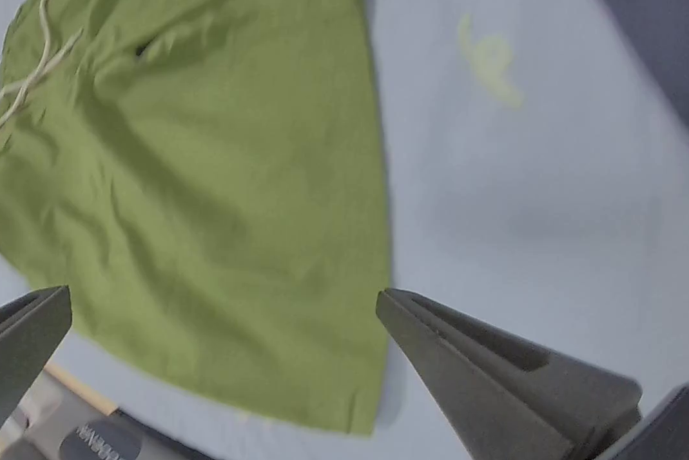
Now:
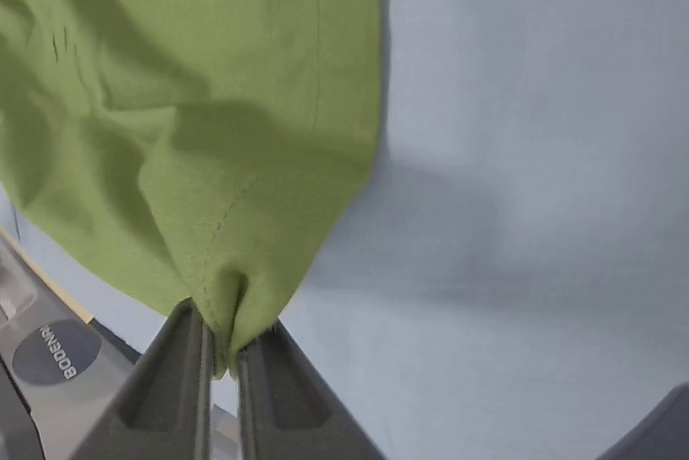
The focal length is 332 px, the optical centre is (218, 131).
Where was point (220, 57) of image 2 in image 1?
[268, 238]
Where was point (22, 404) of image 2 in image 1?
out of view
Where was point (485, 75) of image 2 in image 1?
[436, 269]
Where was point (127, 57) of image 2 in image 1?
[188, 225]
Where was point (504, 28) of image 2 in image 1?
[448, 244]
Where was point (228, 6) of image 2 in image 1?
[273, 204]
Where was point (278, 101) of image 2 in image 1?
[312, 274]
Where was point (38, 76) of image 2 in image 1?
[78, 210]
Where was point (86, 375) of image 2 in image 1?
out of view
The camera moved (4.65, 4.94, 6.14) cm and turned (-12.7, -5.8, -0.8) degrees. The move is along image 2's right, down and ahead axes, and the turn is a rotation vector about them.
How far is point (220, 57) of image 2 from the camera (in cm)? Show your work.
Same point in image 1: (268, 238)
Lens distortion: small
With the camera's turn undone = (268, 238) rotated by (12.7, 5.8, 0.8) degrees = (299, 163)
Disparity in y = 163 - 57 = 106 px
Pixels from centre = 163 - 131 = 32 px
Depth = (focal length * move down - pixels from centre * move ahead) / disparity = (332 * 4.94 - 32 * 6.14) / 106 = (1640.08 - 196.48) / 106 = 1443.6 / 106 = 13.6 cm
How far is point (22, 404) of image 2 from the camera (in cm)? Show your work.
Same point in image 1: out of view, so can't triangulate
Estimated depth ~ 17.1 cm
